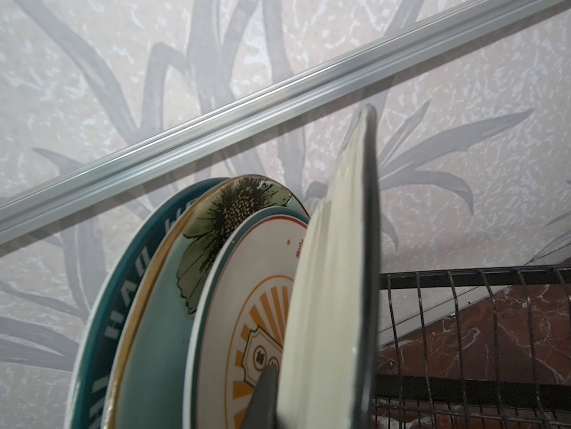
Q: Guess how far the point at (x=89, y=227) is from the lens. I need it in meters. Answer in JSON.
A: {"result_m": 0.351}
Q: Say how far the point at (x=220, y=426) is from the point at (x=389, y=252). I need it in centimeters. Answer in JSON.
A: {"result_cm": 37.7}
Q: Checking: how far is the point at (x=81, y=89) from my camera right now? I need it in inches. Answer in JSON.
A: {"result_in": 11.5}
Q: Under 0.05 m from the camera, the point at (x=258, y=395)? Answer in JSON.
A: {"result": false}
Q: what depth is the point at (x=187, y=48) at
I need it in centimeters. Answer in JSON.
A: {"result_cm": 28.9}
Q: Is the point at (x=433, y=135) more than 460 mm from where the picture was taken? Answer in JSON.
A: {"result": false}
